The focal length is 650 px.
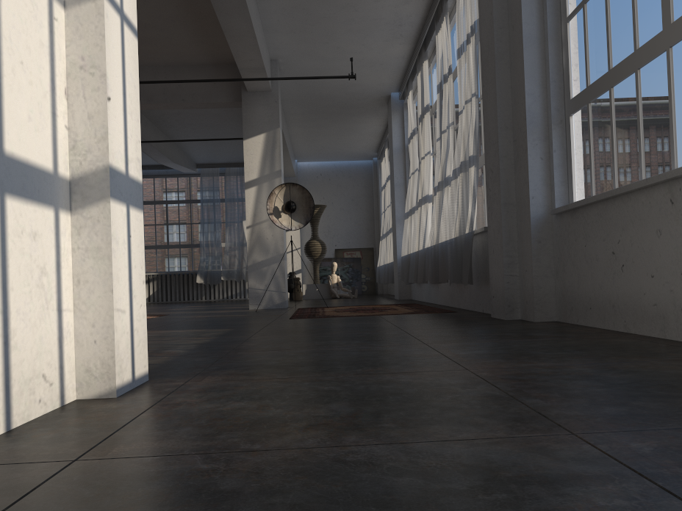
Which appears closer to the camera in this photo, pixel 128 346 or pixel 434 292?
pixel 128 346

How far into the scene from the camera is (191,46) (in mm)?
9839

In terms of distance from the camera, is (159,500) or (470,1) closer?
(159,500)

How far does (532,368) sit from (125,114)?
183 cm

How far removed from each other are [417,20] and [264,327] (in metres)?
5.42

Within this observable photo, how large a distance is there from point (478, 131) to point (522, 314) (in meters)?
2.09

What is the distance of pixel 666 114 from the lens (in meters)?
3.53

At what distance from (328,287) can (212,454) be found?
14401 mm

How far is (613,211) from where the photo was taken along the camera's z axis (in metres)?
3.97

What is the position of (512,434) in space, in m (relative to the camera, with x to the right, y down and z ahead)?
(0.39, 0.41, 1.47)

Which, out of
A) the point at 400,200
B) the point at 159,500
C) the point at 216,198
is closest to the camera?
the point at 159,500

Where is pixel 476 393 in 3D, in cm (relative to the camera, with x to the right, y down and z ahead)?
(42, 43, 200)

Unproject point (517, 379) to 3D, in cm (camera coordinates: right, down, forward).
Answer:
(62, 43, 226)

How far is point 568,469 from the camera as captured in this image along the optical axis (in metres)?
1.18

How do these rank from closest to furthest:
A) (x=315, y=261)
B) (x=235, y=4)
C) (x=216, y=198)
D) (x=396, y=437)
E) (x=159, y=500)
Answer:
(x=159, y=500), (x=396, y=437), (x=235, y=4), (x=315, y=261), (x=216, y=198)

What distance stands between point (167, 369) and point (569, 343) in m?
2.02

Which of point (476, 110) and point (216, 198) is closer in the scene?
point (476, 110)

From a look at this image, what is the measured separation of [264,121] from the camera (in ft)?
34.3

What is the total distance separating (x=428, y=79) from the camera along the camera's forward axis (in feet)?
31.8

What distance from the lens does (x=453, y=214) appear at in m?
7.31

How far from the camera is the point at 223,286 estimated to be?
18882 millimetres

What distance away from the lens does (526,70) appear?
5.10 m

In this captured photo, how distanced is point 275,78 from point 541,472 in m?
8.93
